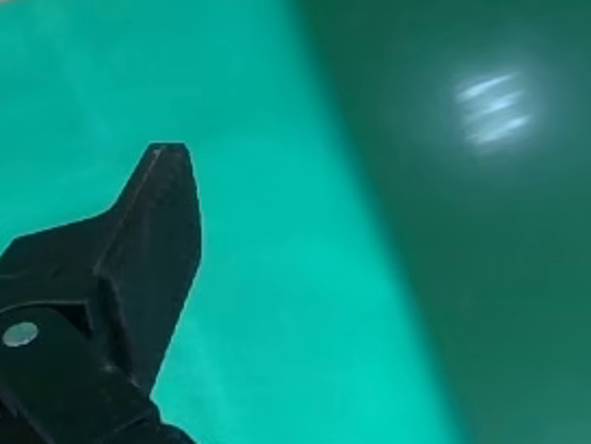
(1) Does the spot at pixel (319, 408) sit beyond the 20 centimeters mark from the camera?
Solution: yes
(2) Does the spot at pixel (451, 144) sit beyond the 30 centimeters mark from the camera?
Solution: yes
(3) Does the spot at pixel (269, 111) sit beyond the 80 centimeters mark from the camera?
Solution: no
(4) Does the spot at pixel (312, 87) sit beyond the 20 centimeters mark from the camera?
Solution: yes
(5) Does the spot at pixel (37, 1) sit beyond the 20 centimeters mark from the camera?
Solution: yes
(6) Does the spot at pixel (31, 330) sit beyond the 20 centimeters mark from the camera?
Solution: no
